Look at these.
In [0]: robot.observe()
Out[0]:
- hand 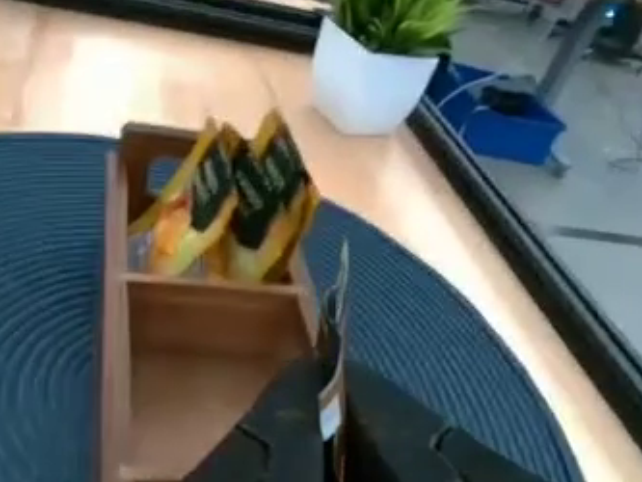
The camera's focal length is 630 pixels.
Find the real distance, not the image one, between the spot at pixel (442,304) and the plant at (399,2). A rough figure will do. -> 205 mm
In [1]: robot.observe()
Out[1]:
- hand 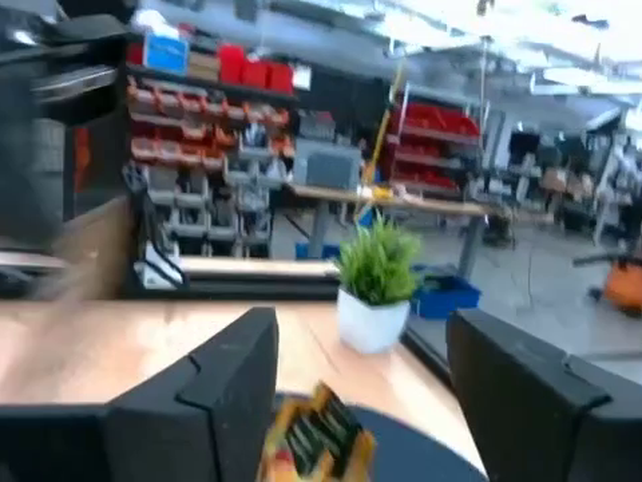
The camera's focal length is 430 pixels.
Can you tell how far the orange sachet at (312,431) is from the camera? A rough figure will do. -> 279 mm
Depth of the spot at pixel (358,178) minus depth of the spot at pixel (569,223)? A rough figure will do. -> -2250 mm
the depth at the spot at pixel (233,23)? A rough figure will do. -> 4326 mm
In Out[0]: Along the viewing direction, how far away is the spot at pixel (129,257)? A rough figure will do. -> 235 mm
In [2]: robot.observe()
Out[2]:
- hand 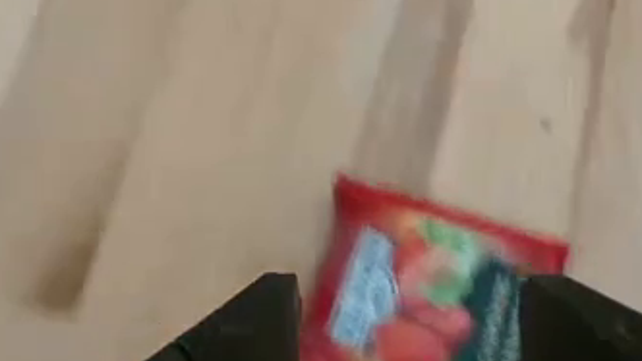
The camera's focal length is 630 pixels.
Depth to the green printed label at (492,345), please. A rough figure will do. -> 180 mm
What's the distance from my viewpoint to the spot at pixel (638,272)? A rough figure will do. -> 187 mm
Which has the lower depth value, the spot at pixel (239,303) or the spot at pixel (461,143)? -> the spot at pixel (239,303)
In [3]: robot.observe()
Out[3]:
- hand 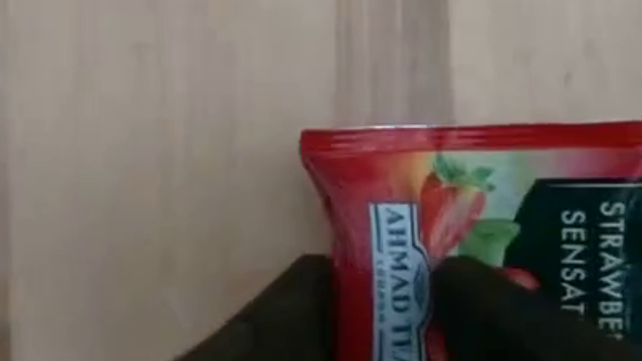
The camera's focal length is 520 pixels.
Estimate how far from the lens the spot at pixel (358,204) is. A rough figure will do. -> 88 mm
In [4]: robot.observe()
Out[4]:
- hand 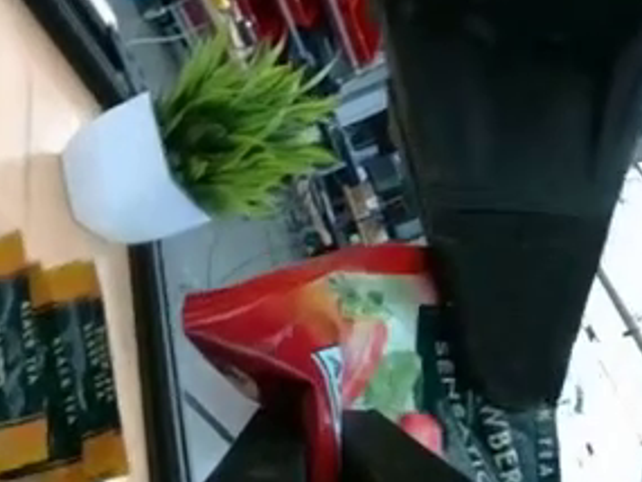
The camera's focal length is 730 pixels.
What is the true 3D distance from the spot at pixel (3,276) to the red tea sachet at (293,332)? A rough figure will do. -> 120 mm
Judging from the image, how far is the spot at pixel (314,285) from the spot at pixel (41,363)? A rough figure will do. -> 105 mm
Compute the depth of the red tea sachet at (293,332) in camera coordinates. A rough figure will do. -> 100 mm
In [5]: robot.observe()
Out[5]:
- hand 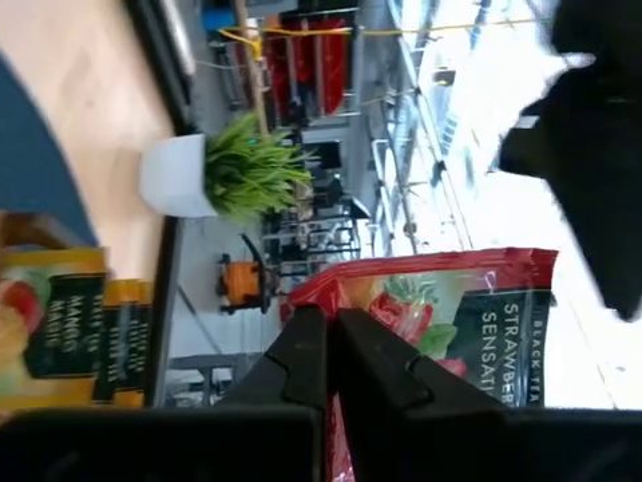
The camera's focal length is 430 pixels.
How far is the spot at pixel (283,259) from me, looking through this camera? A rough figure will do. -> 5077 mm
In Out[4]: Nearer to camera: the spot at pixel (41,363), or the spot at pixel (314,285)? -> the spot at pixel (314,285)
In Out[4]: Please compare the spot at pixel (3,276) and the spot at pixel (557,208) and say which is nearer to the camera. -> the spot at pixel (557,208)
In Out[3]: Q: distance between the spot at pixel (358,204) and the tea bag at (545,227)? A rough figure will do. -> 33 mm
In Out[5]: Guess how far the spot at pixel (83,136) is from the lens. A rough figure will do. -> 319 mm
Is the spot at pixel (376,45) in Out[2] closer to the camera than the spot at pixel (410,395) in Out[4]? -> no
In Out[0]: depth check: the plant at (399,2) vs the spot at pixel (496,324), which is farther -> the plant at (399,2)
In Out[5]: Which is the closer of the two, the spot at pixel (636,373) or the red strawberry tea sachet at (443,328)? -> the red strawberry tea sachet at (443,328)
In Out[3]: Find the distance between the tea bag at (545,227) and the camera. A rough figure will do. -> 89 mm
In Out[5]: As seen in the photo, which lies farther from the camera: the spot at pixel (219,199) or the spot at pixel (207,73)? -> the spot at pixel (207,73)
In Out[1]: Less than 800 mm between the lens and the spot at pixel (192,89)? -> no
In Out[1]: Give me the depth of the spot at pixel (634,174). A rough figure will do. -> 4219 mm
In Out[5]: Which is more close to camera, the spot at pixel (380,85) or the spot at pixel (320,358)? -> the spot at pixel (320,358)
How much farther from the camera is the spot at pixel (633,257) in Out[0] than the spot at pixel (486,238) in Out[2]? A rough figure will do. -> 2147 mm
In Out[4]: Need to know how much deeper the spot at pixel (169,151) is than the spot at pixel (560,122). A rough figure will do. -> 297 mm
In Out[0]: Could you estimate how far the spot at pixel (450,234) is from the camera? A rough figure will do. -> 406 mm
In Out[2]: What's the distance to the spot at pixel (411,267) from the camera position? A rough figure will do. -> 185 mm
